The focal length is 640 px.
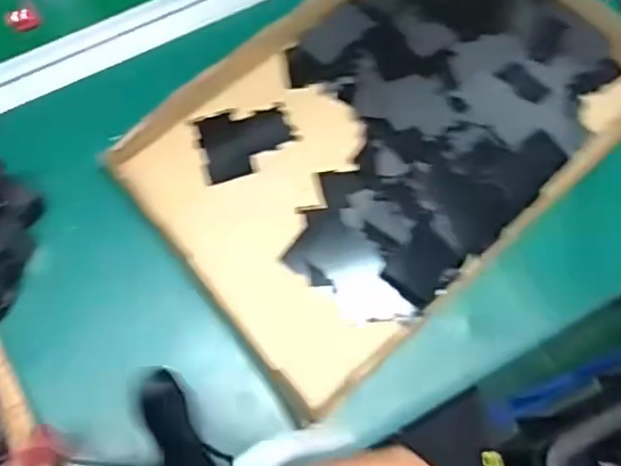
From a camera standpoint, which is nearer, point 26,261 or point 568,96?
point 26,261

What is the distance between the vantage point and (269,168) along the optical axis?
0.437 m

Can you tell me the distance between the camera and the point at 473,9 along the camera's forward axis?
1.578ft

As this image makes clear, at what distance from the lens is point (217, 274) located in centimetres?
40.2

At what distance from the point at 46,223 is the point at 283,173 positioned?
162mm

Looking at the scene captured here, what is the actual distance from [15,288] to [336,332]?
0.201 m

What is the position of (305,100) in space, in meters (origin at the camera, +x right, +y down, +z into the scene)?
(-0.004, -0.095, 0.453)

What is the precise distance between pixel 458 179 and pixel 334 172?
0.080 metres

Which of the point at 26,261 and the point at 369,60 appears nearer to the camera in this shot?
the point at 26,261

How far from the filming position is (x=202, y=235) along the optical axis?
16.10 inches

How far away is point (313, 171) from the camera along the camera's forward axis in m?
0.439

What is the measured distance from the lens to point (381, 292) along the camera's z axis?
1.363ft

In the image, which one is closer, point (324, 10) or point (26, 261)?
point (26, 261)

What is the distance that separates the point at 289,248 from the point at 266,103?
0.351ft

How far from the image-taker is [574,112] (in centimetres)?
46.5

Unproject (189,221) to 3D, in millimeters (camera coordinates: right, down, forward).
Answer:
(-78, -8, 410)

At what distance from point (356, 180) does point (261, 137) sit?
0.232 feet

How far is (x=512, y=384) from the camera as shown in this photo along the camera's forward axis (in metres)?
1.247

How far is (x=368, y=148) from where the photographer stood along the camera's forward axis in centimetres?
44.2

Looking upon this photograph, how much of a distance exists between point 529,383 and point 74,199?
101.5 centimetres

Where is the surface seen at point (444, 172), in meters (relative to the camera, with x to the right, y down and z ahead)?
(0.086, -0.043, 0.439)
